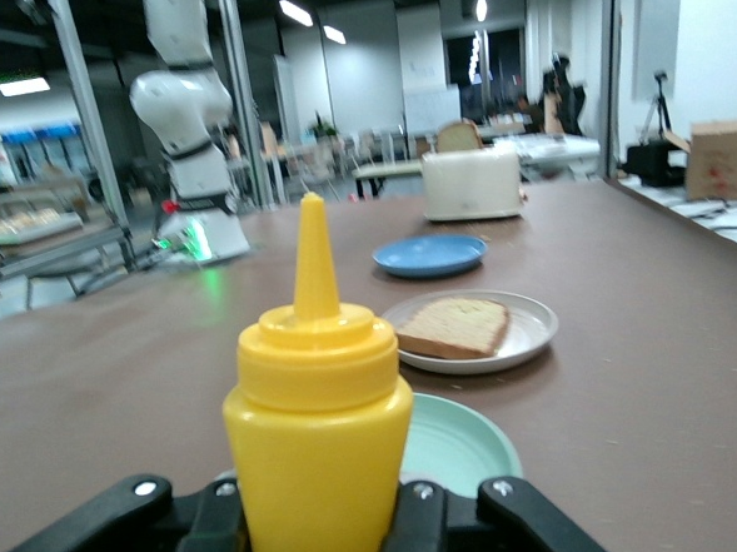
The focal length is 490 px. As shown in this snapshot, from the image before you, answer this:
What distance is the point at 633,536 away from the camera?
0.938ft

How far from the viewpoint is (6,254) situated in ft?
5.36

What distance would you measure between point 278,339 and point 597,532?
0.29 m

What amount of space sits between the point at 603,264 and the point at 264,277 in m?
0.59

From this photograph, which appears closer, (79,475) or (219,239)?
(79,475)

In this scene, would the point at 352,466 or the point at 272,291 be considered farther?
the point at 272,291

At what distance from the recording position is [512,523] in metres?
0.10

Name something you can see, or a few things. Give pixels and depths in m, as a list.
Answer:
- yellow plastic squeeze bottle [317, 439]: 0.093 m

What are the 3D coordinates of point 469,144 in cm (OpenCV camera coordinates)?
(24.8, -32.1, 118.5)

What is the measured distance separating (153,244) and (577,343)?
36.16 inches

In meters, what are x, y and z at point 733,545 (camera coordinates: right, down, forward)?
(0.208, 0.153, 0.274)

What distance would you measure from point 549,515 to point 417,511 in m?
0.03

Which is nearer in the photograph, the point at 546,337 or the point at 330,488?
the point at 330,488

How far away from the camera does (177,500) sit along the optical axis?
0.11m

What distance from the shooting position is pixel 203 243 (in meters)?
1.07

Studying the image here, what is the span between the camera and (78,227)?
2.00m

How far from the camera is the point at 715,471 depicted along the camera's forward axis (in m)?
0.33

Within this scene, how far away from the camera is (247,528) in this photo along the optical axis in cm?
10.0
